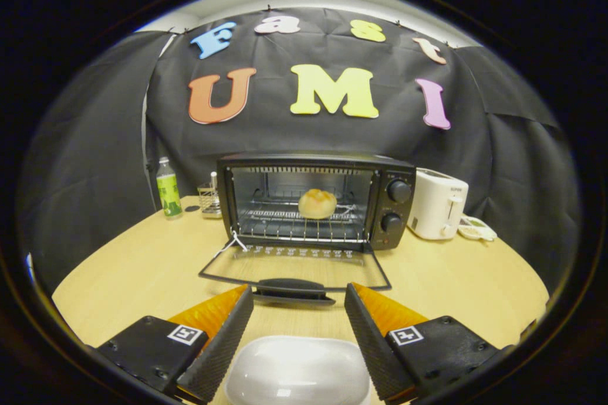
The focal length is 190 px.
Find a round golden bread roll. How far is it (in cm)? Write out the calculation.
Position in the image: (317, 203)
Opposite edges: (298, 204), (336, 204)
Size in the image = 336 - 298 = 38 px
True size ≈ 6.6 cm
Depth = focal length * true size / size in the image = 190 * 6.6 / 38 = 33.0 cm
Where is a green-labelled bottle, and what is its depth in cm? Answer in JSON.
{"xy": [168, 189], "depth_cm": 44.0}
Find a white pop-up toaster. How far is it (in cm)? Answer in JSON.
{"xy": [437, 203], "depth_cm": 33.9}
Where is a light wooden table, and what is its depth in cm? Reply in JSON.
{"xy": [155, 275], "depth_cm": 27.0}
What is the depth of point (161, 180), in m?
0.420
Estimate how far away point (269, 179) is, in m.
0.484
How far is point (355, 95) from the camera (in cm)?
58.0
